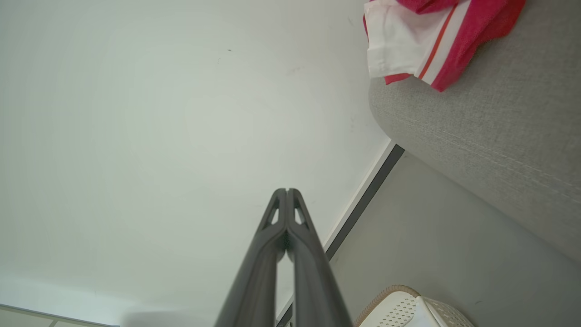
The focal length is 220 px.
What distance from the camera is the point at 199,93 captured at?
0.579m

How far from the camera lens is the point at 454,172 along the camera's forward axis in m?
0.250

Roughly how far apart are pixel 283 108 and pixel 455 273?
0.576 m

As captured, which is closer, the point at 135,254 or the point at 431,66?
the point at 431,66

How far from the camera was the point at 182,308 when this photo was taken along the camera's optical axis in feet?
3.215

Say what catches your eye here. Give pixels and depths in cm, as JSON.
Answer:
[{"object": "seat", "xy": [499, 136], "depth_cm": 17.0}, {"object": "clothing", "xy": [421, 41], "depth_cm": 18.4}]

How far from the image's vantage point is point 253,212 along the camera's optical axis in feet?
2.540

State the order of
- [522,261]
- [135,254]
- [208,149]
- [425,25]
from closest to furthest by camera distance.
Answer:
[425,25]
[522,261]
[208,149]
[135,254]

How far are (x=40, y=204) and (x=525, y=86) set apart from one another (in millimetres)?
1095

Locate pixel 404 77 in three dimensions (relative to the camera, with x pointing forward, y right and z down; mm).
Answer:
(249, 133, -119)

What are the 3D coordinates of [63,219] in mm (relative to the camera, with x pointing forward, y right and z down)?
(702, -739, 125)

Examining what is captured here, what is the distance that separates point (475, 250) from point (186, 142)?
0.755m

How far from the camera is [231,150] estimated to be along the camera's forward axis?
660 mm

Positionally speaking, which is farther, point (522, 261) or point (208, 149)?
point (208, 149)

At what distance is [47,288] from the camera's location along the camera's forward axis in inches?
33.03

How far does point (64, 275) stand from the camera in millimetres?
820

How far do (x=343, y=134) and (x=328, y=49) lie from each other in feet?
0.776

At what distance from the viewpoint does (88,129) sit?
0.585 metres
